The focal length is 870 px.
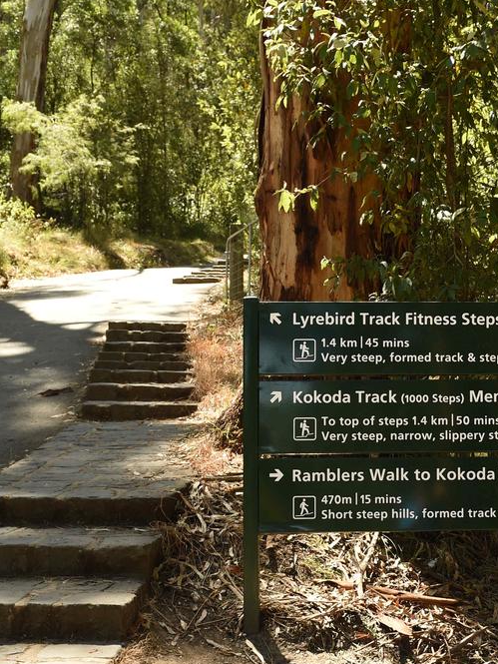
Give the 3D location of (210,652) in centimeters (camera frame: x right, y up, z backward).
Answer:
(-18, -149, -401)

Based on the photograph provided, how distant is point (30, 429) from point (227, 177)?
1169 cm

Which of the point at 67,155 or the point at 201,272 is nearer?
the point at 201,272

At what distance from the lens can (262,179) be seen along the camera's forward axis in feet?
19.0

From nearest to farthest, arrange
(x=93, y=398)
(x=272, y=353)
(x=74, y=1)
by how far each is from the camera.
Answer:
(x=272, y=353), (x=93, y=398), (x=74, y=1)

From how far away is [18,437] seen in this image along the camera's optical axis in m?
7.08

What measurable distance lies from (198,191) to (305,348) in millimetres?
30327

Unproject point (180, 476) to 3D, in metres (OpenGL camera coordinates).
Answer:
(-0.43, -0.89, -5.37)

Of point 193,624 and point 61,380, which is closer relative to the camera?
point 193,624

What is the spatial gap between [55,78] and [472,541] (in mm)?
28098

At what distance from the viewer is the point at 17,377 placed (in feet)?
28.8

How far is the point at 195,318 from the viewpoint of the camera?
10.7 meters

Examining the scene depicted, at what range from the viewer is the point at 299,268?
559 centimetres

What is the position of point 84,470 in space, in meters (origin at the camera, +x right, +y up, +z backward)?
(-1.05, -0.89, -5.54)

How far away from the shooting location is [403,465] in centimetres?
403

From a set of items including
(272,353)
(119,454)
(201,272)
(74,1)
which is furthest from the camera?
(74,1)

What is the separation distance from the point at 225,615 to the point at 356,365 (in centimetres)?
141

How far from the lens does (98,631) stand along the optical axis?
13.0 feet

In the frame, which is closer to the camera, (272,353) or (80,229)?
(272,353)

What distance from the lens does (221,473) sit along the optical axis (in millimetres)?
5454

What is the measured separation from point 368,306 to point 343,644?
1.61m

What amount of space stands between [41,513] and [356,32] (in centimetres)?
311

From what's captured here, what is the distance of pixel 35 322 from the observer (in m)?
11.4
